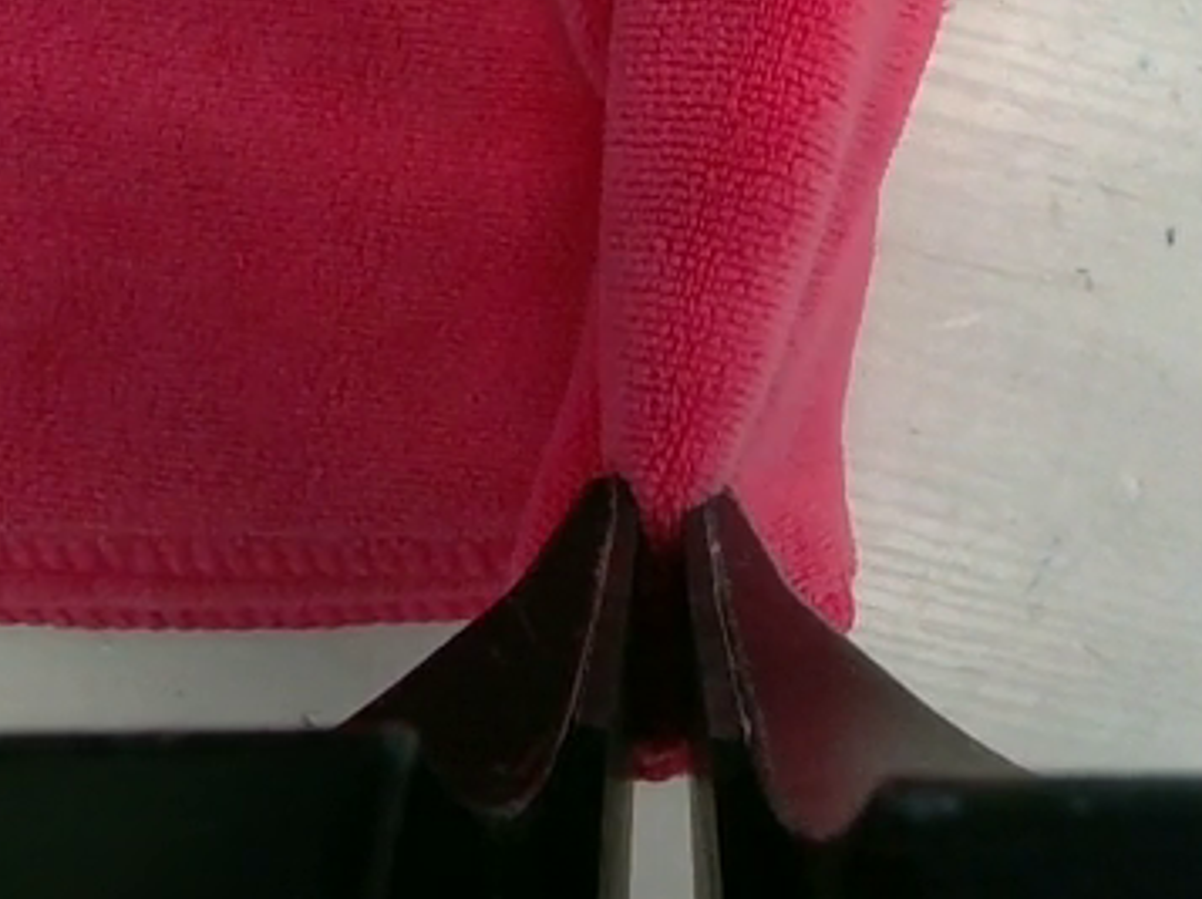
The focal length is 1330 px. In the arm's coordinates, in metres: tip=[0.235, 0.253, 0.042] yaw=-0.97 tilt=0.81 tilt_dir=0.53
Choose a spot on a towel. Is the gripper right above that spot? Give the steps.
Towel: at (170, 166)
Going straight down, the gripper lands at: (661, 517)
Gap right in the picture ≈ -0.059 m
Gap up in the picture ≈ 0.041 m
Picture right, in the arm's axes = (cos(yaw), sin(yaw)) = (cos(-0.97), sin(-0.97)) = (0.565, -0.825)
Picture up, in the arm's axes = (-sin(yaw), cos(yaw)) = (0.825, 0.565)
Move = gap right × picture right + gap up × picture up = -0.059 × (0.565, -0.825) + 0.041 × (0.825, 0.565) = (0.000, 0.072) m
New position = tip + move = (0.235, 0.253) + (0.000, 0.072) = (0.235, 0.325) m
Distance to move = √(0.000² + 0.072²) = 0.072 m
Lined up (within 0.02 m)? 0.072 ≥ 0.02, so no
